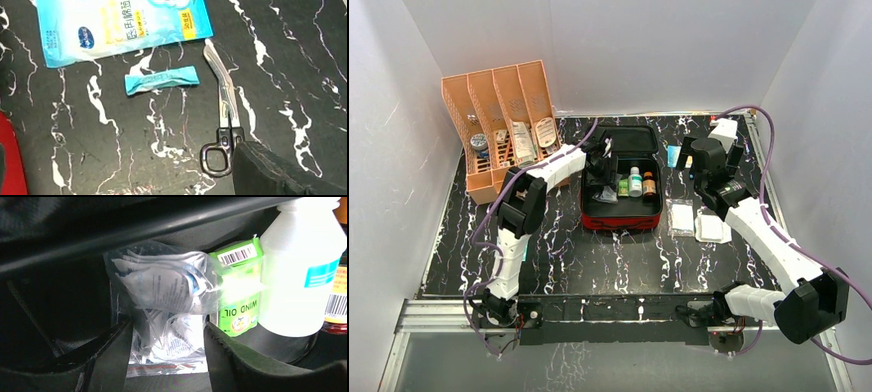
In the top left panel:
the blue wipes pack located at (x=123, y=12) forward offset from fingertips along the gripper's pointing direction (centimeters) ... 25.1
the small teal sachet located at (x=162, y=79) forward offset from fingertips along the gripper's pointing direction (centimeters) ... 18.9
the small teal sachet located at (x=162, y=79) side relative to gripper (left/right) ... right
